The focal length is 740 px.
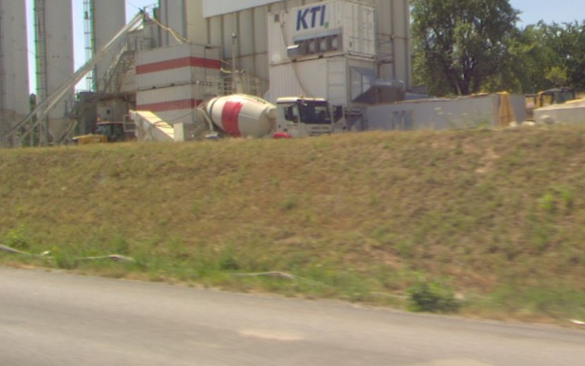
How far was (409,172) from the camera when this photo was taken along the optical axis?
15.2m

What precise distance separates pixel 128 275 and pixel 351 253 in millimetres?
3807

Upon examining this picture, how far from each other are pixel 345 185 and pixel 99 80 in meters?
57.5

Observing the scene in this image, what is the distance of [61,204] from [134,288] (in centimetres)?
1148

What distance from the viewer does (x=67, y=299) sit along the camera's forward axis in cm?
1012

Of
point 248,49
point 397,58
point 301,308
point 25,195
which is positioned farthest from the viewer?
point 248,49

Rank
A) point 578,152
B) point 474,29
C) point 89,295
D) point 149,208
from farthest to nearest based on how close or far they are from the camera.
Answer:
1. point 474,29
2. point 149,208
3. point 578,152
4. point 89,295

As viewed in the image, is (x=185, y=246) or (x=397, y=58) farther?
(x=397, y=58)

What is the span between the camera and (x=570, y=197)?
12303 millimetres

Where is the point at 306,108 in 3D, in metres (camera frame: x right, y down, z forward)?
(0.81, -3.70, 38.64)

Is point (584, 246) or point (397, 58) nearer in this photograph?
point (584, 246)

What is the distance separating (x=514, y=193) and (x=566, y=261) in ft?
8.00

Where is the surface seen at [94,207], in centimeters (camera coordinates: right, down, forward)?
(-496, 62, 2049)

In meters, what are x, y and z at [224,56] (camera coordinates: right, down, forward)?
(-4.53, -8.47, 53.25)

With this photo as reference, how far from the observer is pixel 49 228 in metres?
20.4

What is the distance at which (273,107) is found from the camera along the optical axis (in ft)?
126

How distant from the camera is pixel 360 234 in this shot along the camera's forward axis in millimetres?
13983

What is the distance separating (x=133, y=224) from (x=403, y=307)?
34.0 ft

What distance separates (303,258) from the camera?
1375 centimetres

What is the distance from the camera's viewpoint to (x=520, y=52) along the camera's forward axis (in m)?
46.5

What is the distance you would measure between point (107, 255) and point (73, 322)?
7944 millimetres

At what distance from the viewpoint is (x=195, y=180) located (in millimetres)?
19075

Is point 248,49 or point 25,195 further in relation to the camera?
point 248,49
